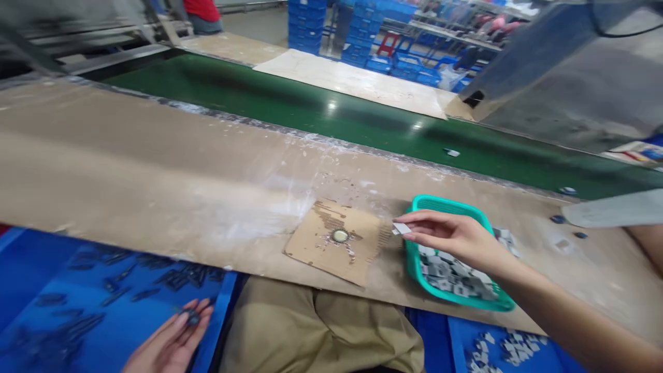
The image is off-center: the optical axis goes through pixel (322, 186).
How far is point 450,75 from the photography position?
250.2 cm

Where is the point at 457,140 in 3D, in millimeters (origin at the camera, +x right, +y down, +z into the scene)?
(473, -212, 578)

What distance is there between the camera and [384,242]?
30.4 cm

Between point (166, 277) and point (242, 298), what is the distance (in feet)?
0.666

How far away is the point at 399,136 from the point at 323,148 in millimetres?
270

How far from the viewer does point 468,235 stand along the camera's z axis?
196mm

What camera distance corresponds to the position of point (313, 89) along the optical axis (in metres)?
0.614

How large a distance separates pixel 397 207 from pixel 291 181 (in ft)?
0.811

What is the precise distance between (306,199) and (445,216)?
22.8 cm

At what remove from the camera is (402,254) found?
0.982ft

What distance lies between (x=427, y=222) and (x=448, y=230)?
1.17 inches

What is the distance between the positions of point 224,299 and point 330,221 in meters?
0.272

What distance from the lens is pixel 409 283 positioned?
27.6 cm

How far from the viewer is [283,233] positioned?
28.7cm

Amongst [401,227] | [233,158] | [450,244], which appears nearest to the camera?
[450,244]

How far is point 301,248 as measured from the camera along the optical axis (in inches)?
10.88

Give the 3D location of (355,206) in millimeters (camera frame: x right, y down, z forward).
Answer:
(71, 55, 348)

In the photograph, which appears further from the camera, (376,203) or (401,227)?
(376,203)

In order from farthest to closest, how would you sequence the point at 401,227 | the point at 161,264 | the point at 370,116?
the point at 370,116 > the point at 161,264 > the point at 401,227

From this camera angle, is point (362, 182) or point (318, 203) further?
point (362, 182)

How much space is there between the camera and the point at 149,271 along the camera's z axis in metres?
0.388

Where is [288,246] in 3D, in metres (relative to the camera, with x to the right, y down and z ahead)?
(-0.057, 0.133, 0.275)

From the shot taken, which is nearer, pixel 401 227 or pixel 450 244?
pixel 450 244
